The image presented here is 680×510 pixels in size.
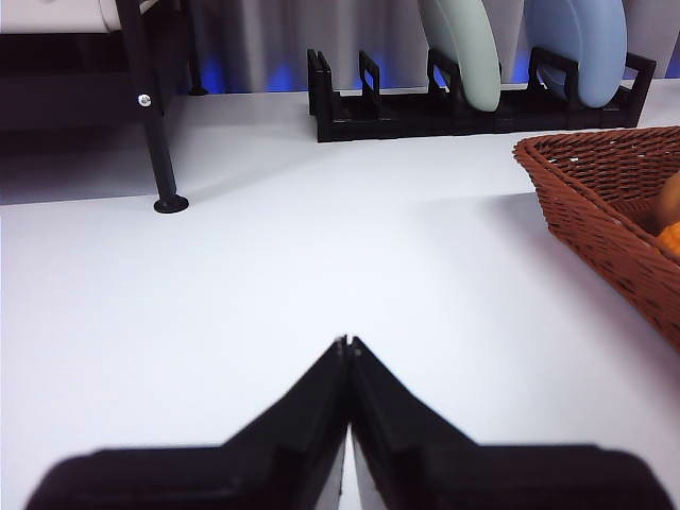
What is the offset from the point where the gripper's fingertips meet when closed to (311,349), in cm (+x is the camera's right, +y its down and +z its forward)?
(-2.1, 2.8, 15.0)

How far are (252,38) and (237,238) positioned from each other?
431mm

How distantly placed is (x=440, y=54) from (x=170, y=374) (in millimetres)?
489

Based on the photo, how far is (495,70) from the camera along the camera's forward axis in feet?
1.730

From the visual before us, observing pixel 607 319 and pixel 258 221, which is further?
pixel 258 221

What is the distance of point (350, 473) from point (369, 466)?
13.9cm

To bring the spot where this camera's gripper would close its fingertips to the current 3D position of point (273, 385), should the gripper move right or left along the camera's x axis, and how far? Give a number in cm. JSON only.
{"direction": "left", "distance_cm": 4.0}

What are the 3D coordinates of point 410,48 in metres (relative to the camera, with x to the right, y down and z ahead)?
(0.095, -0.315, 0.736)

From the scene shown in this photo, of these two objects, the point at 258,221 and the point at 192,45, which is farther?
the point at 192,45

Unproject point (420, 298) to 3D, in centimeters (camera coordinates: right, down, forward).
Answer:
(4.8, 2.8, 32.2)

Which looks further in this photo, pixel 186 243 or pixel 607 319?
pixel 186 243

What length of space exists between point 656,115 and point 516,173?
0.320 metres

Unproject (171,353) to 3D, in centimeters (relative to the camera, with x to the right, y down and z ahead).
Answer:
(-10.1, 5.6, 27.8)

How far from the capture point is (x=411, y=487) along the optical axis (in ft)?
0.200

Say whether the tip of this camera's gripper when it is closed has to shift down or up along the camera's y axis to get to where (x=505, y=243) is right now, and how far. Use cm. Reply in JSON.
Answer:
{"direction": "up", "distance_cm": 3.6}

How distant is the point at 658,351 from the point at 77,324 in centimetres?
34.8

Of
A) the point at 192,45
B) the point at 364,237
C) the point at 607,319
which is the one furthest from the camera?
the point at 192,45

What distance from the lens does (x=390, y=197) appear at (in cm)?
44.5

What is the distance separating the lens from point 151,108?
365 mm

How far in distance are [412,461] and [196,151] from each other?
20.49 inches

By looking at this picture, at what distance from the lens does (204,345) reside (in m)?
0.283

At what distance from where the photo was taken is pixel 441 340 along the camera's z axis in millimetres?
289

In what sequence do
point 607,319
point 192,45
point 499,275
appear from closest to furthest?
point 607,319, point 499,275, point 192,45

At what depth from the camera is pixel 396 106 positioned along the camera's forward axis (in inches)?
23.89

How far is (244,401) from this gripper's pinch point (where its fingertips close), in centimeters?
13.8

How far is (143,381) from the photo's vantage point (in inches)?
10.26

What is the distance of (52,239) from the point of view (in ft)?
1.232
